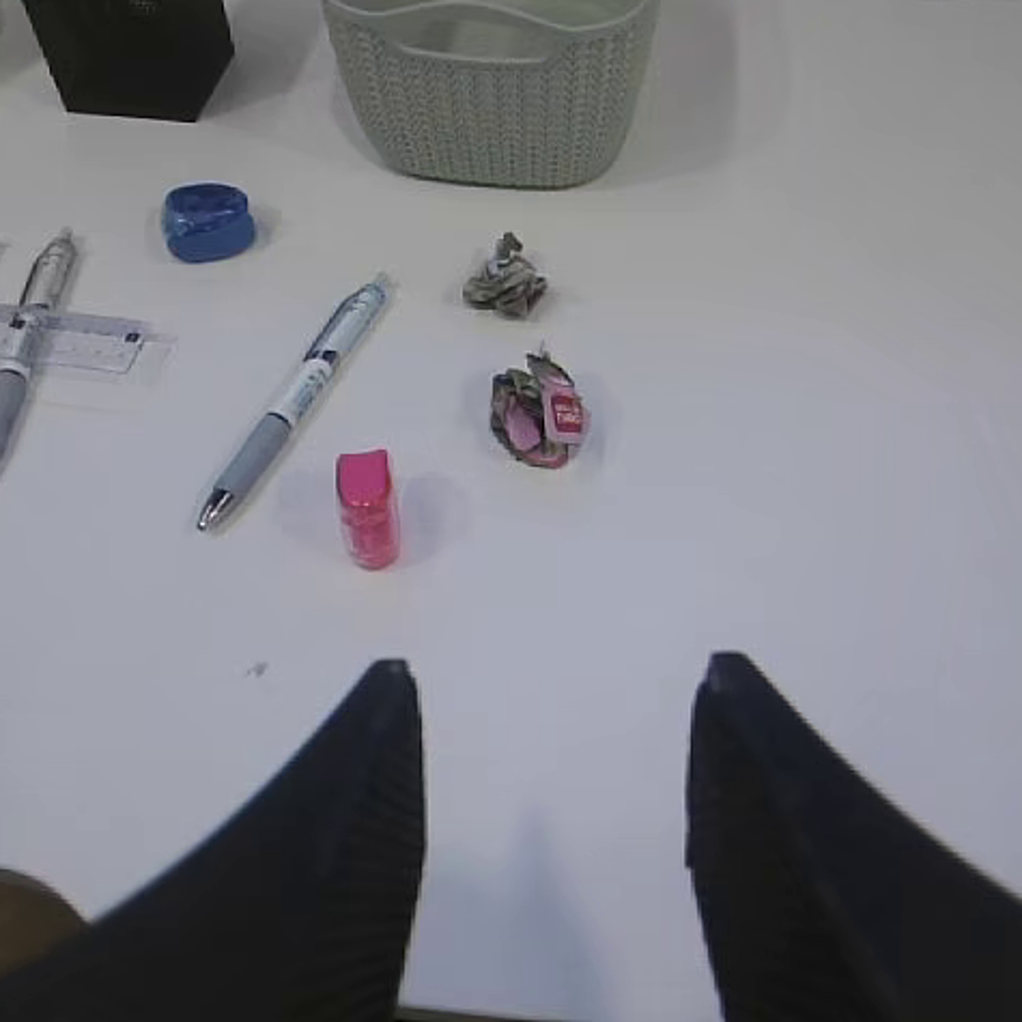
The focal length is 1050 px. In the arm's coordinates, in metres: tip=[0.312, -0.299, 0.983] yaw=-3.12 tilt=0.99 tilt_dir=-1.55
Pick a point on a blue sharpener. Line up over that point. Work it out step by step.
Blue sharpener: at (209, 226)
Going straight down, the gripper lands at: (534, 958)
Error right in the picture ≈ -0.145 m
Error up in the picture ≈ 0.308 m
Picture right, in the arm's axes = (cos(yaw), sin(yaw)) = (cos(-3.12), sin(-3.12)) = (-1.000, -0.022)
Picture up, in the arm's axes = (-sin(yaw), cos(yaw)) = (0.022, -1.000)
Move = error right × picture right + error up × picture up = -0.145 × (-1.000, -0.022) + 0.308 × (0.022, -1.000) = (0.152, -0.305) m
Target = tip + move = (0.312, -0.299) + (0.152, -0.305) = (0.464, -0.604) m
Length of the move = √(0.152² + (-0.305)²) = 0.341 m
Already lined up (within 0.02 m)? 0.341 ≥ 0.02, so no
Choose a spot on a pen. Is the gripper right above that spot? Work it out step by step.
Pen: at (353, 317)
Going straight down, the gripper lands at: (534, 958)
Error right in the picture ≈ -0.077 m
Error up in the picture ≈ 0.259 m
Picture right, in the arm's axes = (cos(yaw), sin(yaw)) = (cos(-3.12), sin(-3.12)) = (-1.000, -0.022)
Picture up, in the arm's axes = (-sin(yaw), cos(yaw)) = (0.022, -1.000)
Move = error right × picture right + error up × picture up = -0.077 × (-1.000, -0.022) + 0.259 × (0.022, -1.000) = (0.083, -0.257) m
Target = tip + move = (0.312, -0.299) + (0.083, -0.257) = (0.395, -0.556) m
Length of the move = √(0.083² + (-0.257)²) = 0.270 m
Lined up (within 0.02 m)? 0.270 ≥ 0.02, so no
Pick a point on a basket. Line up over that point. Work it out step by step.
Basket: at (493, 87)
Going straight down, the gripper lands at: (534, 958)
Error right in the picture ≈ -0.016 m
Error up in the picture ≈ 0.352 m
Picture right, in the arm's axes = (cos(yaw), sin(yaw)) = (cos(-3.12), sin(-3.12)) = (-1.000, -0.022)
Picture up, in the arm's axes = (-sin(yaw), cos(yaw)) = (0.022, -1.000)
Move = error right × picture right + error up × picture up = -0.016 × (-1.000, -0.022) + 0.352 × (0.022, -1.000) = (0.024, -0.352) m
Target = tip + move = (0.312, -0.299) + (0.024, -0.352) = (0.336, -0.651) m
Length of the move = √(0.024² + (-0.352)²) = 0.353 m
Already lined up (within 0.02 m)? 0.353 ≥ 0.02, so no
